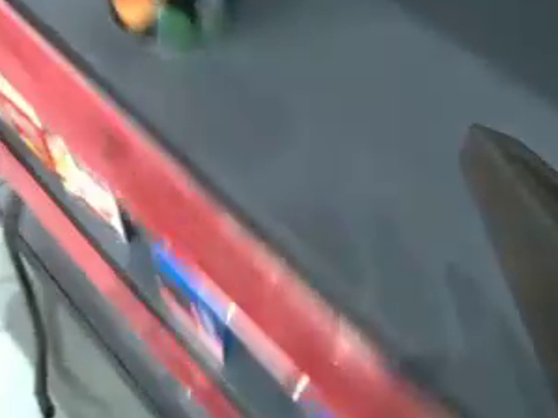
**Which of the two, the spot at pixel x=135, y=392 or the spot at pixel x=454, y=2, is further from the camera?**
spot at pixel x=135, y=392

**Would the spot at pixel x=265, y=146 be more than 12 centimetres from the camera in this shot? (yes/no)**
yes

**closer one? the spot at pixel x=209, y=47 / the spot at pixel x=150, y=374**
spot at pixel x=209, y=47

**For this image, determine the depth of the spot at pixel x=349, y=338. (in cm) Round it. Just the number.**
25

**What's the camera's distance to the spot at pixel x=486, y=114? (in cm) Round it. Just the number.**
31

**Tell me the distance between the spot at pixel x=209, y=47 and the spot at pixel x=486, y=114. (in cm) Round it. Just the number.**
14

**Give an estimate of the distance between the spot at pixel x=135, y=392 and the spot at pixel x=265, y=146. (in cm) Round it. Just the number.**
99

